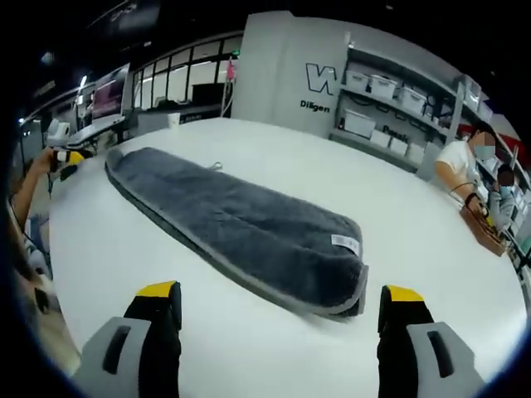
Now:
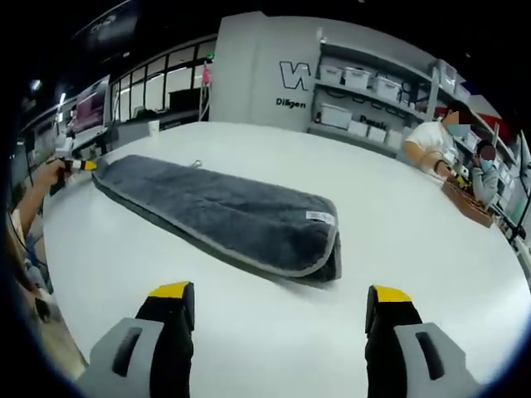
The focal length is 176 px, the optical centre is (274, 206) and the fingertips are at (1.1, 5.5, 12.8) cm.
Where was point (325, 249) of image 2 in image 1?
[355, 289]
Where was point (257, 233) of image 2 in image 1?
[280, 258]
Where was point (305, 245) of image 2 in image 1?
[331, 278]
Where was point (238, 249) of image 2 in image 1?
[259, 276]
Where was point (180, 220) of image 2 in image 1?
[195, 234]
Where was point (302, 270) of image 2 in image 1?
[327, 308]
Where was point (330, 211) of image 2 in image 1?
[355, 235]
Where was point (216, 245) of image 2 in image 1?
[234, 269]
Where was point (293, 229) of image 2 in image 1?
[319, 257]
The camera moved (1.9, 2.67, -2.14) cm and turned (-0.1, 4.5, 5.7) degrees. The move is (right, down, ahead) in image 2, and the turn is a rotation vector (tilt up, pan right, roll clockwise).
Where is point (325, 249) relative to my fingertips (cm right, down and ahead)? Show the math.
Same point in image 1: (355, 289)
Lens distortion: too large to triangulate
Depth ≈ 15.6 cm
Right of the camera ≈ 4.8 cm
Down from the camera ≈ 4.0 cm
Offset = (right, down, depth) − fingertips = (4.8, 4.0, 15.6) − (1.1, 5.5, 12.8) = (3.7, -1.5, 2.8) cm
Would the fingertips close on that exact spot? no
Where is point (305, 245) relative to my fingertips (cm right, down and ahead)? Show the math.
Same point in image 1: (331, 278)
Lens distortion: too large to triangulate
Depth ≈ 18.4 cm
Right of the camera ≈ 3.4 cm
Down from the camera ≈ 4.2 cm
Offset = (right, down, depth) − fingertips = (3.4, 4.2, 18.4) − (1.1, 5.5, 12.8) = (2.3, -1.3, 5.6) cm
Would the fingertips close on that exact spot? no
